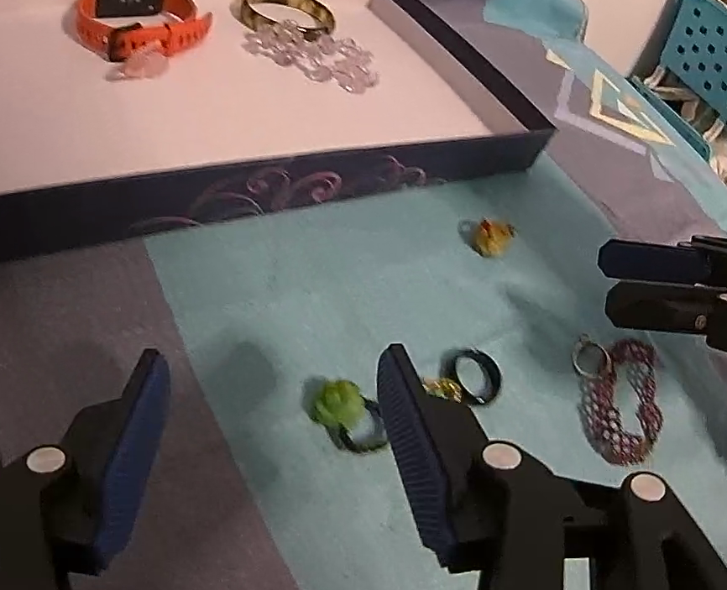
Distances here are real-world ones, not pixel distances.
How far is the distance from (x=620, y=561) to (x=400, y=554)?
8.5 cm

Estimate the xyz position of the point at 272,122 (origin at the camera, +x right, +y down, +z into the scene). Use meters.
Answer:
(-0.041, -0.079, 0.225)

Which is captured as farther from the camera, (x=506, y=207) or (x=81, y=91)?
(x=506, y=207)

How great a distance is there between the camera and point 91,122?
184 millimetres

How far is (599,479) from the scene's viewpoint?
17.9 centimetres

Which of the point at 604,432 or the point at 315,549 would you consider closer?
the point at 315,549

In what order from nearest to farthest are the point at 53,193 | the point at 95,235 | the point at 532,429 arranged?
1. the point at 53,193
2. the point at 95,235
3. the point at 532,429

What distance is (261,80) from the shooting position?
9.56 inches

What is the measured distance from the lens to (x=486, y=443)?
0.294 ft

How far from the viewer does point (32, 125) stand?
171 mm

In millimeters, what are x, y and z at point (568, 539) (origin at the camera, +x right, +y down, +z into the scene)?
(35, 41, 74)

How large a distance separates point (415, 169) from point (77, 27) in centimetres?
18.4

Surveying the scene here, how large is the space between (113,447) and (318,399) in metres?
0.079

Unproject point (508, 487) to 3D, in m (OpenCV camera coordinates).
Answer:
(0.024, 0.031, 0.077)

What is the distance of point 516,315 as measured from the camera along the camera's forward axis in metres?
0.213

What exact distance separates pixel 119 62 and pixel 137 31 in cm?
1.9

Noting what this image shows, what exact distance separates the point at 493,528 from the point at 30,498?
0.071 meters

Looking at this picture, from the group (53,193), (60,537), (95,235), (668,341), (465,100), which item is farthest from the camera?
(465,100)

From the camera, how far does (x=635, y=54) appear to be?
0.790 metres

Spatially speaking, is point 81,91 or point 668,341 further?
point 668,341

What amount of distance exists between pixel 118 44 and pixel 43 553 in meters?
0.226

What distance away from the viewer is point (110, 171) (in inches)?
6.85

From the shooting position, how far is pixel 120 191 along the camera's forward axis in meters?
0.141
